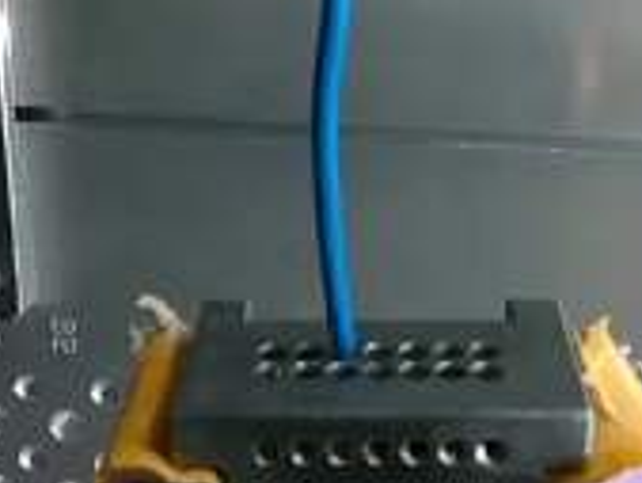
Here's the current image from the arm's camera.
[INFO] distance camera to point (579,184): 0.249 metres
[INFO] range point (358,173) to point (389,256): 0.021 metres
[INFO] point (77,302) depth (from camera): 0.281 metres
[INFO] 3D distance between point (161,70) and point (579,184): 0.097 metres
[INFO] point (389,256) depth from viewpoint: 0.262 metres
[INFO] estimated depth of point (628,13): 0.235 metres
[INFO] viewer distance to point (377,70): 0.249 metres
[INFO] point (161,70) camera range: 0.258 metres
